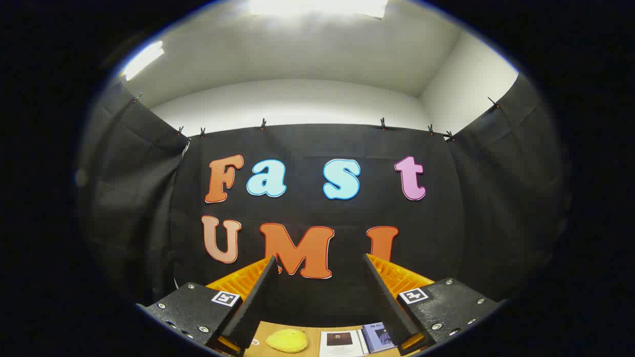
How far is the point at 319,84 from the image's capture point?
2.10 meters

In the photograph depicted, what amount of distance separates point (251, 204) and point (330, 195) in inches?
16.94

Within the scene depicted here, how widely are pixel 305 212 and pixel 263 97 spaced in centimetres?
194.9

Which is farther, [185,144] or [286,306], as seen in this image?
[185,144]

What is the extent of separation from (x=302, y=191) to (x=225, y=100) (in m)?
2.14

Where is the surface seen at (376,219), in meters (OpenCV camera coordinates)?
(0.292, 0.232, 0.770)

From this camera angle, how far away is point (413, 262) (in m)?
0.65

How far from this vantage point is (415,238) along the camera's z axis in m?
0.71

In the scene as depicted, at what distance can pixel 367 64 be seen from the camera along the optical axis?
1738 mm

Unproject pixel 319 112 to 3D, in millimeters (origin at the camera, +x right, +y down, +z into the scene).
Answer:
(19, -913, 1880)

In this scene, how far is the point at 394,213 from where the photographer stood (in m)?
0.78

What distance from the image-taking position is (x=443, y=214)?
0.75 metres

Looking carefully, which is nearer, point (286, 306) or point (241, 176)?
point (286, 306)

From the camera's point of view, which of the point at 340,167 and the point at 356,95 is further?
the point at 356,95

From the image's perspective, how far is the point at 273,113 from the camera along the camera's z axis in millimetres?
1843

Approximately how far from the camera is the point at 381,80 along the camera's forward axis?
6.571ft

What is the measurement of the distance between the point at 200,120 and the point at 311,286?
8.211 ft
